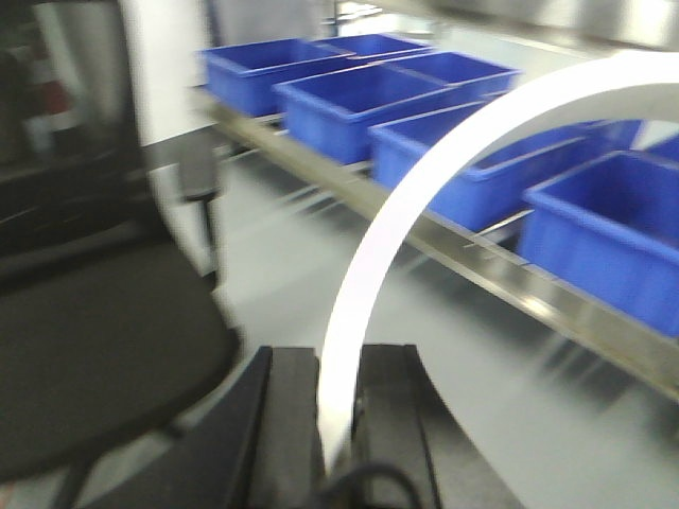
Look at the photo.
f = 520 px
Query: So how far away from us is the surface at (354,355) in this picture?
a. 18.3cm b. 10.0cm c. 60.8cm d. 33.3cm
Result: b
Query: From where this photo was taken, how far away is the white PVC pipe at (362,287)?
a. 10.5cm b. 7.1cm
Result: a
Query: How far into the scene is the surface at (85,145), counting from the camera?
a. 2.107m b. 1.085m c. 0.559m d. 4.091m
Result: b
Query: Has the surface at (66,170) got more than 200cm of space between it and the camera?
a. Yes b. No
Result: b
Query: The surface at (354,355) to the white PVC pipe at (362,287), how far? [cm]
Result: 1.3cm
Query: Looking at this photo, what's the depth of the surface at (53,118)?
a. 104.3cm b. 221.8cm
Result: a
